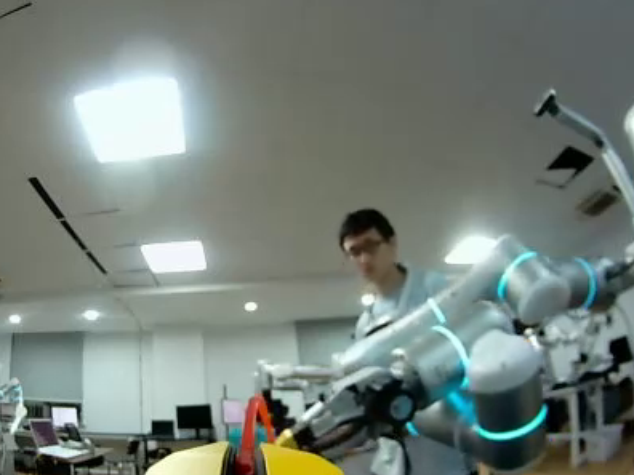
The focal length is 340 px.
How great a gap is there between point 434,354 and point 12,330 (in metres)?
6.28

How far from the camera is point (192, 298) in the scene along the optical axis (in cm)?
393.8

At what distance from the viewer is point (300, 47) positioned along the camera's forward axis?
5.134ft

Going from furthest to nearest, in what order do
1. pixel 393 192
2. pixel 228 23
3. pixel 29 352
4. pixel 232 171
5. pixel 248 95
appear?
pixel 29 352
pixel 393 192
pixel 232 171
pixel 248 95
pixel 228 23

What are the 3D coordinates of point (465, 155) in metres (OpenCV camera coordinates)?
(1.193, -0.682, 2.488)

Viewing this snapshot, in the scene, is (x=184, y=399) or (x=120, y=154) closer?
(x=120, y=154)

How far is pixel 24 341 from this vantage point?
389.8 centimetres

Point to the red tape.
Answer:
[247, 432]

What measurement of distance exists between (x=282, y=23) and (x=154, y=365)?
14.996 feet

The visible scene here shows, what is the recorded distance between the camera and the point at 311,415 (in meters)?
0.34

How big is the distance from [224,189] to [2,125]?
166.6 centimetres

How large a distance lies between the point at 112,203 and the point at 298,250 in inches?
74.88

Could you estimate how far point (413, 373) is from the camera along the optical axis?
411 millimetres

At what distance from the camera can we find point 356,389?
14.65 inches

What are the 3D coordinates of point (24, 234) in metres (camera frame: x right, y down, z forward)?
(-2.542, -0.161, 2.198)

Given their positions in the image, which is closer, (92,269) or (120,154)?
(120,154)

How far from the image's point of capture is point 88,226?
2.42 metres

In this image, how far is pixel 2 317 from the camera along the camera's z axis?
3345 mm
